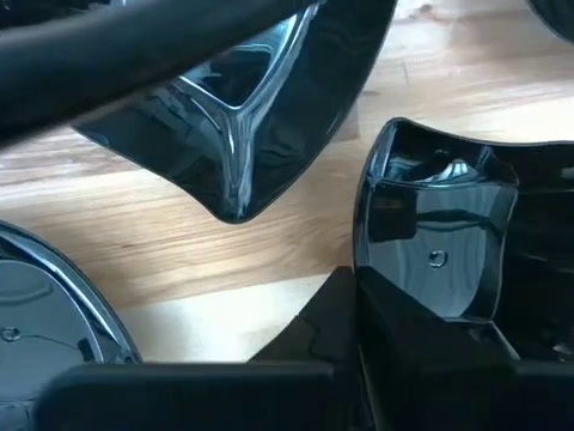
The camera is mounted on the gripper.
**What depth does the camera see the spot at pixel (x=274, y=292) at?**
The photo places the spot at pixel (x=274, y=292) at a depth of 13.3 centimetres.

**Give an estimate of the distance between the spot at pixel (x=274, y=292) and the spot at pixel (x=508, y=269).**
The straight-line distance between the spot at pixel (x=274, y=292) and the spot at pixel (x=508, y=269) is 8.3 centimetres.

**Can you measure the spot at pixel (x=459, y=202) to the spot at pixel (x=306, y=231)?**
The distance of the spot at pixel (x=459, y=202) from the spot at pixel (x=306, y=231) is about 5.3 centimetres.

